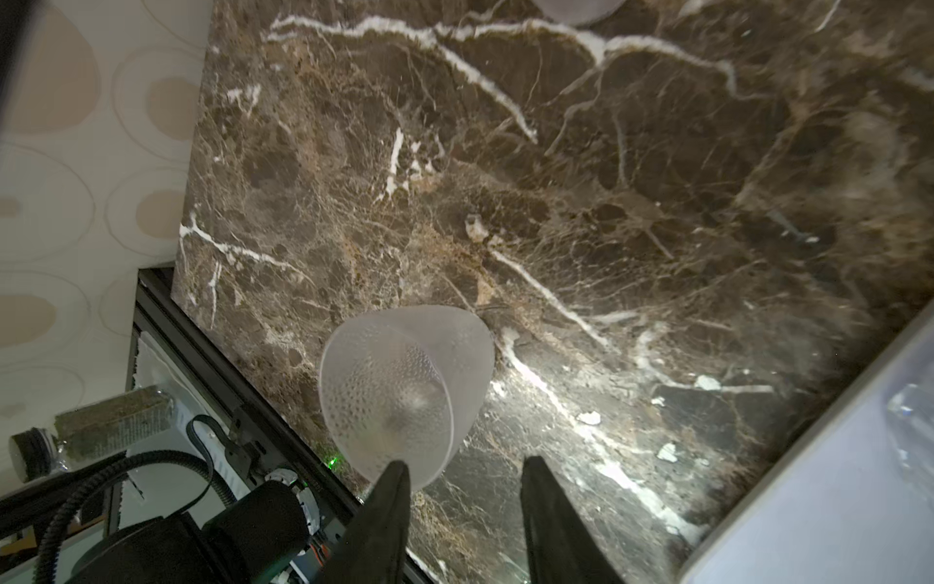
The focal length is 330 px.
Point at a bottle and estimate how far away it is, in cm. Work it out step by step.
Pixel: (89, 432)
Edges: (83, 406), (102, 458)
Apparent size = sqrt((102 - 83)^2 + (458 - 406)^2) = 55 px
Real size ≈ 5.1 cm
Depth = focal length * real size / apparent size = 330 * 5.1 / 55 = 30.6 cm
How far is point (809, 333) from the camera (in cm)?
13.8
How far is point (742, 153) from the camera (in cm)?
14.0
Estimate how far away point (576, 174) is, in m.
0.169
